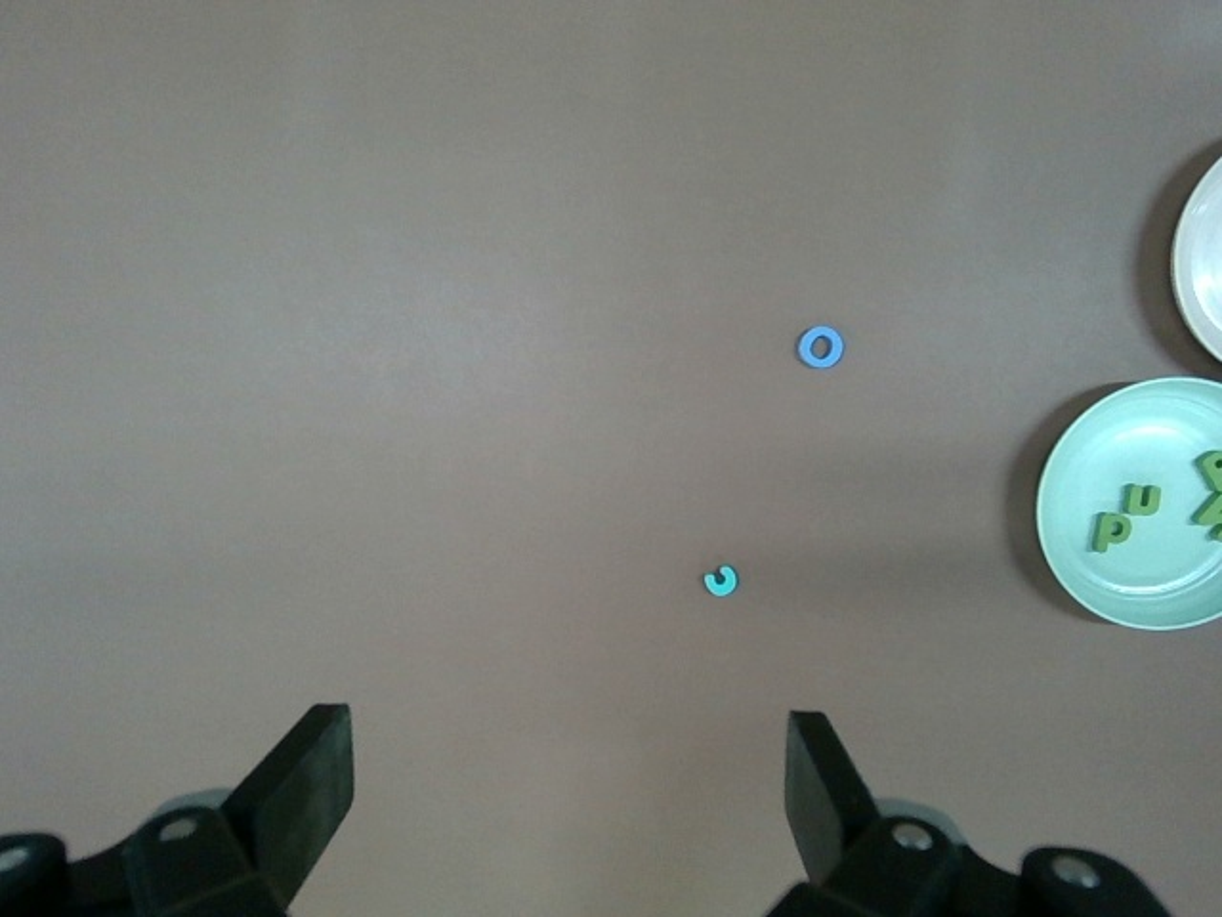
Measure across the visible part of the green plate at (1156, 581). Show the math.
Real size ≈ 19.0 cm
Edges: (1129, 386), (1129, 625)
Size in pixels = 625 - 386 = 239 px
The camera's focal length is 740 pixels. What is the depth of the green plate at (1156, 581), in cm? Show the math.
Depth = focal length × real size / size in pixels = 740 × 19.0 / 239 = 58.8 cm
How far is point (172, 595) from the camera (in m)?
0.636
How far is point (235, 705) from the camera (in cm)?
64.6
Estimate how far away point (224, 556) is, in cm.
63.1
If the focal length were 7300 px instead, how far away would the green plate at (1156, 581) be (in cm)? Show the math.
Depth = focal length × real size / size in pixels = 7300 × 19.0 / 239 = 580.3 cm
